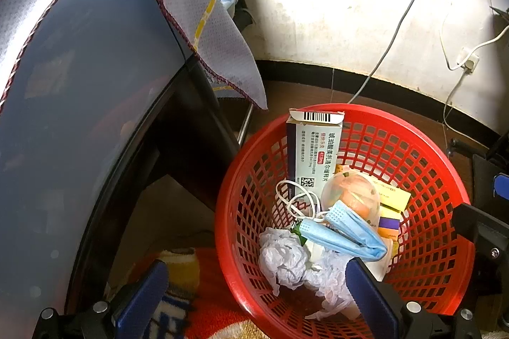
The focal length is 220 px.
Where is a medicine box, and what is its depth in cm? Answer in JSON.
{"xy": [314, 150], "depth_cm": 18.2}
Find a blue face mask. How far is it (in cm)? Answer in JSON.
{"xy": [349, 228], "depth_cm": 16.8}
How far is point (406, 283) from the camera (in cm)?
18.6
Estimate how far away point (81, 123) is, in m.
0.063
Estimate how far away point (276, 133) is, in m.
0.186
